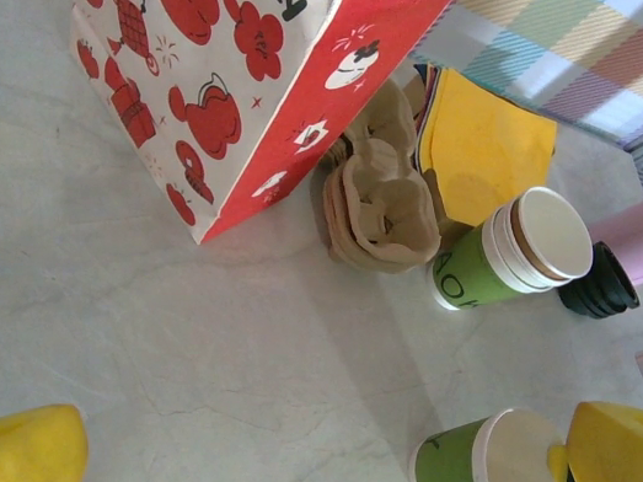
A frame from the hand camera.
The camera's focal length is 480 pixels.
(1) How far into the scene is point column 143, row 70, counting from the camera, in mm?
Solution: 340 mm
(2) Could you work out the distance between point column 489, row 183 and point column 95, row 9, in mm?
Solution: 442 mm
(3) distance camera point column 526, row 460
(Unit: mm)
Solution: 339 mm
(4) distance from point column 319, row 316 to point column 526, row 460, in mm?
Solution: 200 mm
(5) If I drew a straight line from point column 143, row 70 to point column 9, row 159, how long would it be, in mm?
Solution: 131 mm
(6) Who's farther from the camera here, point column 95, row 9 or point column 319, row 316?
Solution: point column 319, row 316
